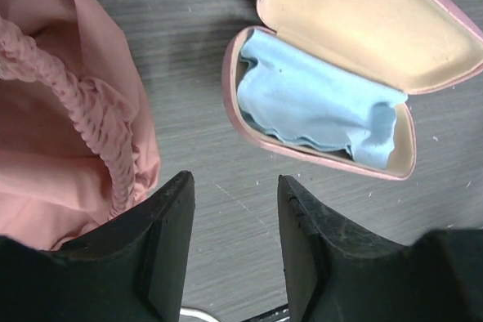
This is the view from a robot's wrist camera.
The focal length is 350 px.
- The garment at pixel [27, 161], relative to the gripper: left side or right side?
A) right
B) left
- B)
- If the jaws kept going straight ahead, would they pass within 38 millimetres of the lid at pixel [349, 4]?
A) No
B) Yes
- A)
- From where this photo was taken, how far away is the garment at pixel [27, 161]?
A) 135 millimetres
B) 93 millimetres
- A)
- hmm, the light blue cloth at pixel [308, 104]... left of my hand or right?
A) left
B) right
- B)
